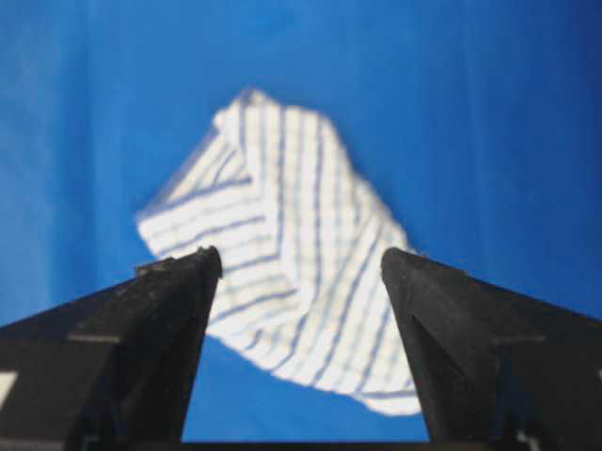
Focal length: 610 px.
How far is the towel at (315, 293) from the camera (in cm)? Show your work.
Physical size ≈ 22.1 cm
Endpoints: (206, 136), (399, 414)
Apparent size = √((399 - 206)² + (414 - 136)²) = 338 px
Depth = focal length · physical size / apparent size = 610 · 22.1 / 338 = 39.9 cm
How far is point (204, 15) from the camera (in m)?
0.417
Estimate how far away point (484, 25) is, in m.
0.440
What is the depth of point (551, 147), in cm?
44.4
